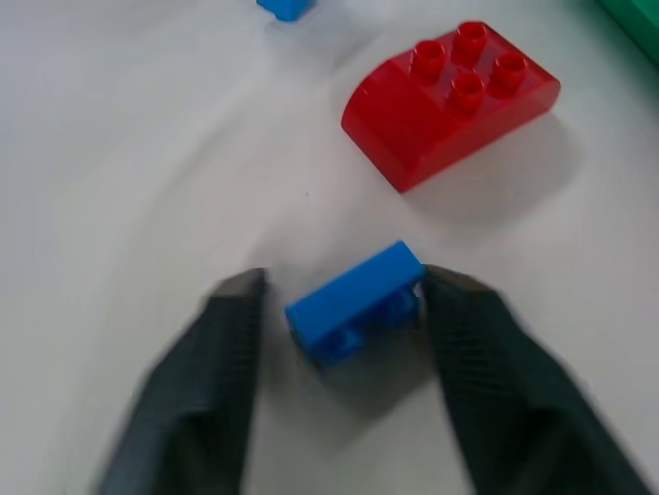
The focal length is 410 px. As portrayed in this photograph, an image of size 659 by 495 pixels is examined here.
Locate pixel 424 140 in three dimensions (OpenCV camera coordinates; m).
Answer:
(0.027, -0.029, 0.110)

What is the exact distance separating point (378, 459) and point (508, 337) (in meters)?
0.042

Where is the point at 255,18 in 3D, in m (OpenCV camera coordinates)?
(-0.027, -0.092, 0.162)

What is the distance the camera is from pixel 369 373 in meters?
0.098

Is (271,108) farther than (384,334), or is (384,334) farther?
(271,108)

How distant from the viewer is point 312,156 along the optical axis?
0.427 feet

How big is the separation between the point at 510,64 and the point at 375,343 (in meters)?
0.088

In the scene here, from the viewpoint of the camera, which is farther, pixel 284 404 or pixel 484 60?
pixel 484 60

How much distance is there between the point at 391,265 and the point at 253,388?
0.041 metres

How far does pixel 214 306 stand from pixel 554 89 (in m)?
0.119

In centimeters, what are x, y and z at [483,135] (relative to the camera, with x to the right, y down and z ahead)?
(4.8, -3.3, 12.1)

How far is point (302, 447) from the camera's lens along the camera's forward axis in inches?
3.56

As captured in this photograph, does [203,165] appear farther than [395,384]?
Yes

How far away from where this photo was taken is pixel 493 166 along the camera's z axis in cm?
12.6

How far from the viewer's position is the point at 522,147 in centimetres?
12.8

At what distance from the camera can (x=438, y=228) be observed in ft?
0.382

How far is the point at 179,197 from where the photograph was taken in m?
0.124

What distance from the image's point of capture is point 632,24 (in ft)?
0.467

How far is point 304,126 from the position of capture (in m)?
0.136

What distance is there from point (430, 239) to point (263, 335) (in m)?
0.053
